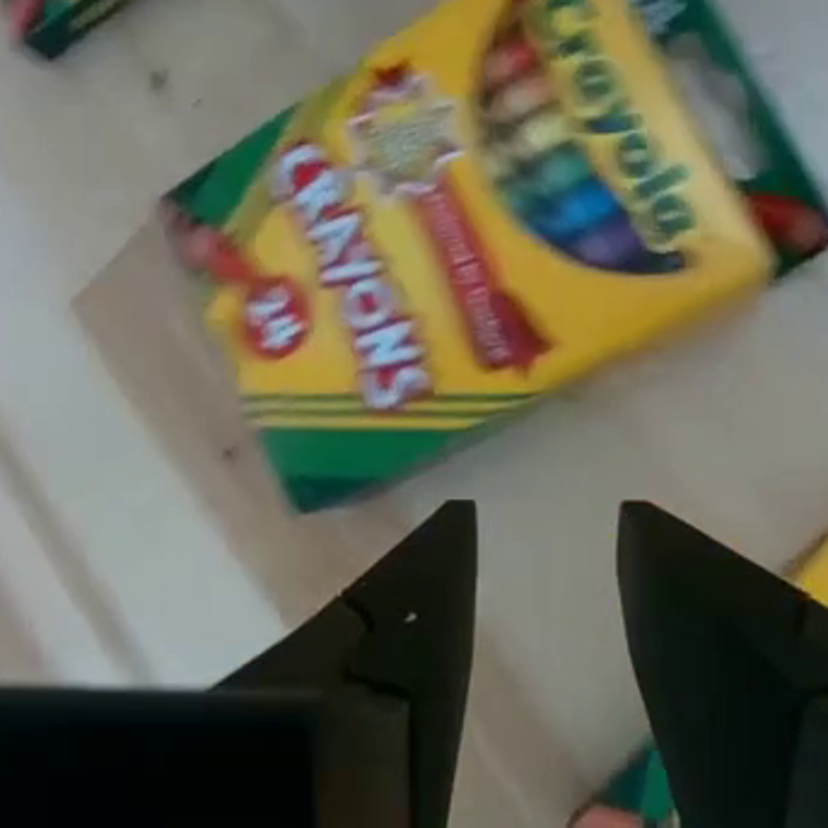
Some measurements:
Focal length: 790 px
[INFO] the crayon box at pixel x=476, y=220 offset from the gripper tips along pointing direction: 0.044 meters
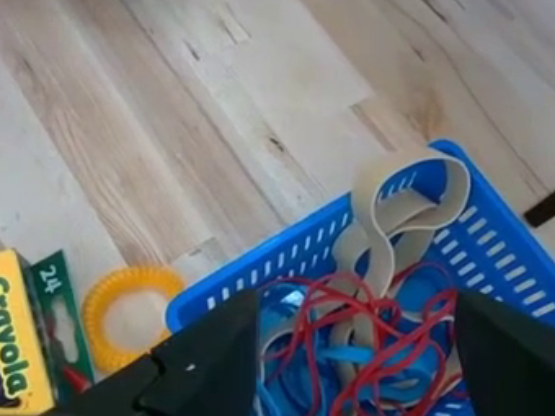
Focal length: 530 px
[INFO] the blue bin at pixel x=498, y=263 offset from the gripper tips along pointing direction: 0.133 meters
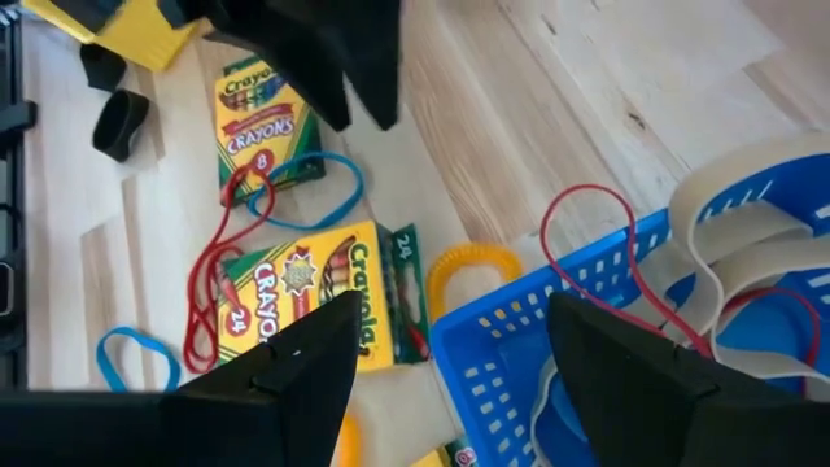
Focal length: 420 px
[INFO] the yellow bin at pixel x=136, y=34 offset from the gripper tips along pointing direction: 0.247 meters
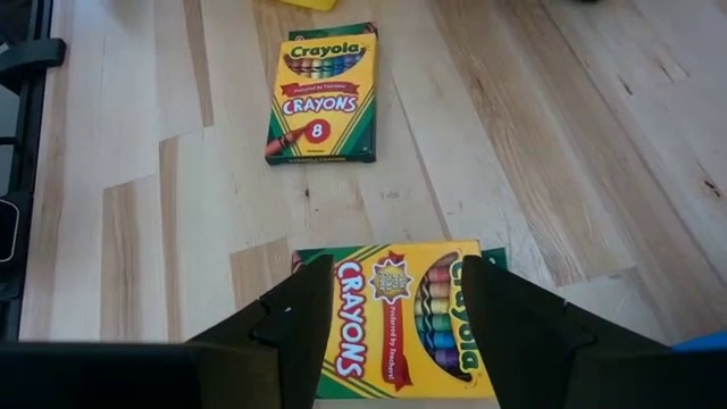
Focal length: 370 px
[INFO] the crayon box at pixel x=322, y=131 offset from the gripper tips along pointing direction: 0.146 meters
